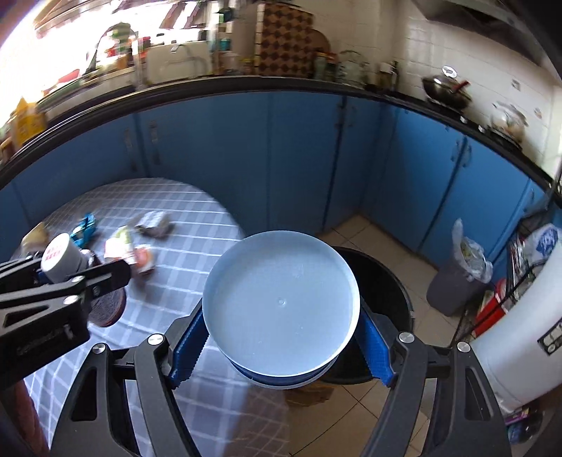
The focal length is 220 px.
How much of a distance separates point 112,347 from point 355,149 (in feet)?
3.58

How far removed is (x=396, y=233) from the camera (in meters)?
1.16

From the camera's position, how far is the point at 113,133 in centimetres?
33.5

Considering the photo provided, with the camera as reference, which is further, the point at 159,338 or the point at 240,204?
the point at 240,204

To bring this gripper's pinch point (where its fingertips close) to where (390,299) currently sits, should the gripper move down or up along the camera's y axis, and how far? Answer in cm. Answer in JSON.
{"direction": "down", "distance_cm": 6.5}

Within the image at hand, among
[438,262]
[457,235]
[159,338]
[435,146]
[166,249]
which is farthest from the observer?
[438,262]

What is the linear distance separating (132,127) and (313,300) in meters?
0.52

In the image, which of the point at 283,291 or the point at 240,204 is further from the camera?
the point at 240,204

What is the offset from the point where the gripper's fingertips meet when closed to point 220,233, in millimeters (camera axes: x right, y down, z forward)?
(-77, -43, 135)

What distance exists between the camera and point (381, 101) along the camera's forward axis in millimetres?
847

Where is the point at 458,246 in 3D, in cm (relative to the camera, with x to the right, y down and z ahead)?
(74.7, 3.4, 67.8)

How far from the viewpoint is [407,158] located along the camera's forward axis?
91.1 cm

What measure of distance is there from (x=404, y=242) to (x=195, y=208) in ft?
3.92

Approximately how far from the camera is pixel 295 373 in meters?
0.07

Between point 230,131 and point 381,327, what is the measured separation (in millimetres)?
592

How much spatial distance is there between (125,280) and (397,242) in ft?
4.44

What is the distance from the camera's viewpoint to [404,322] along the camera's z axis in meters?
0.27

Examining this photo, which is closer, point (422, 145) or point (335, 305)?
point (335, 305)

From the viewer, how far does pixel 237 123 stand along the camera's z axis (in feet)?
1.74

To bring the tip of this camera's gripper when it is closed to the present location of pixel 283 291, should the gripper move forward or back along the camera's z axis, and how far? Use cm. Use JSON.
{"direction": "back", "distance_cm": 3.2}

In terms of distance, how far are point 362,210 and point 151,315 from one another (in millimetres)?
1341

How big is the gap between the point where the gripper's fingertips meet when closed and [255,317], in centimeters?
4.2

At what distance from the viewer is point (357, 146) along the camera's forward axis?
931 millimetres

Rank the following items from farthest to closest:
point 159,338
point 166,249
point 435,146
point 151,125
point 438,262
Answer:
point 438,262 > point 435,146 > point 151,125 > point 166,249 > point 159,338

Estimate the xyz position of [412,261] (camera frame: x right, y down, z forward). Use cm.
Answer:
(76.1, 13.2, 107.9)

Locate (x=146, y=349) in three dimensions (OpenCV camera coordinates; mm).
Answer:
(-50, 41, 61)

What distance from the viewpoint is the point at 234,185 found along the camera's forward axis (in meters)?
0.65
